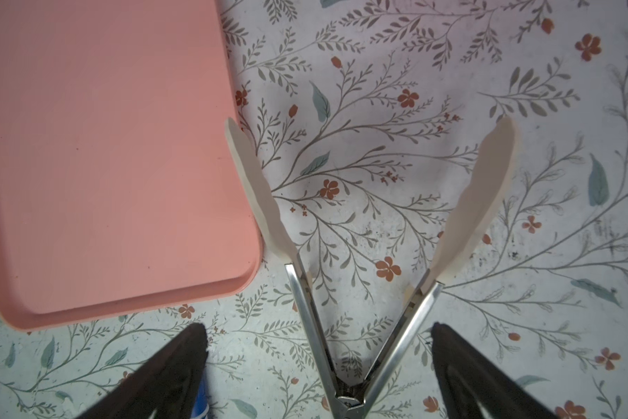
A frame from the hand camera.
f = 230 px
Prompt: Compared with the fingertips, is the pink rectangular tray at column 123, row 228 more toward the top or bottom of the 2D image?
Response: Top.

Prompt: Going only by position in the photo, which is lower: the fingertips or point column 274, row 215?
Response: The fingertips.

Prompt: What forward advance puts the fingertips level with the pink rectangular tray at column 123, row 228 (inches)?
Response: Around 4.8in.

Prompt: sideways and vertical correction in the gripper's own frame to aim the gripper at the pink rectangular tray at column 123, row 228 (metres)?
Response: Left 0.177m, down 0.027m.

